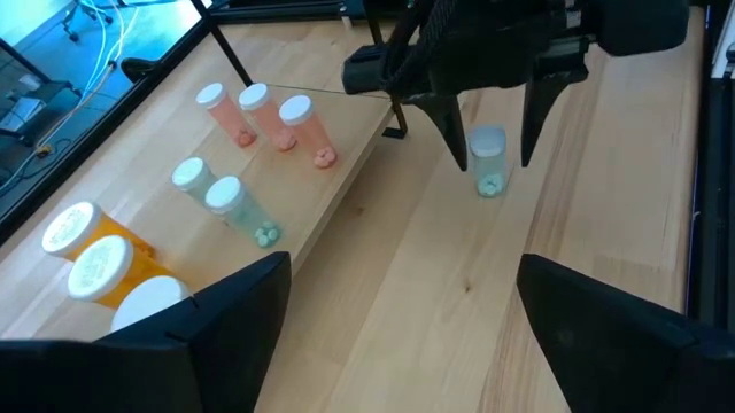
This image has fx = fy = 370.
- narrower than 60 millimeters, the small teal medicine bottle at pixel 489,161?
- yes
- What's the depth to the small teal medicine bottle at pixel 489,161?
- about 27.3 centimeters
